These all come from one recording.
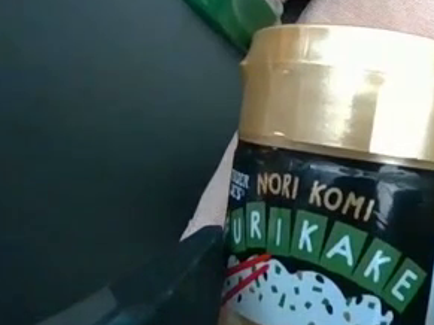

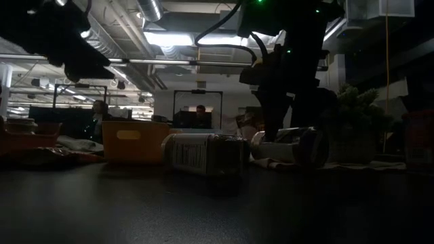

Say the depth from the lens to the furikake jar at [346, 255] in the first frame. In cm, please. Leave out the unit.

7.7

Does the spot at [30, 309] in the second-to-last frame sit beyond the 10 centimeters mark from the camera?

Yes.

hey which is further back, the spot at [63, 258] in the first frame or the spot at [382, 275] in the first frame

spot at [63, 258] in the first frame

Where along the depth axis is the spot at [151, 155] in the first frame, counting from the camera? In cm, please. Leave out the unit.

14.1

